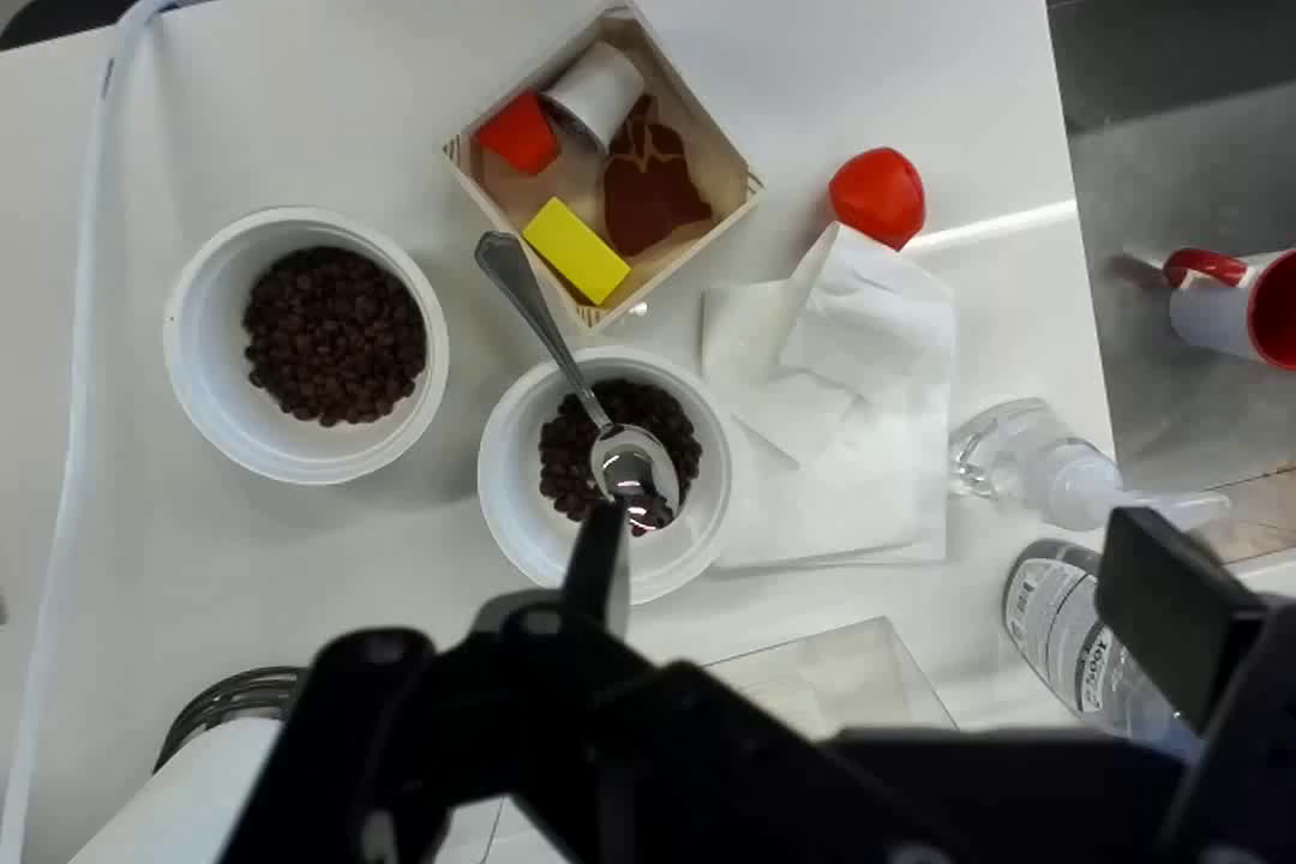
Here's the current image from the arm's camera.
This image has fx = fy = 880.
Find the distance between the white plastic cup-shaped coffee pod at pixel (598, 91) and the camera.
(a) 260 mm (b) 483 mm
b

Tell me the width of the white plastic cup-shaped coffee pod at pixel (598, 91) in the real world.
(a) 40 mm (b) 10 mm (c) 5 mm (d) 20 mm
a

